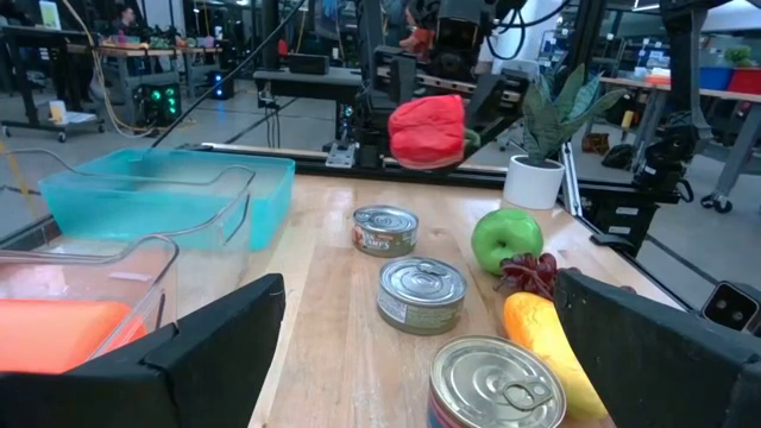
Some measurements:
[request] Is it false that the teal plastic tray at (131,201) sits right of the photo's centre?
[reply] Yes
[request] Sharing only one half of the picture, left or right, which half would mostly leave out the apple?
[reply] Left
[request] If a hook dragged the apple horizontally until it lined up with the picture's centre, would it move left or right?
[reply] Left
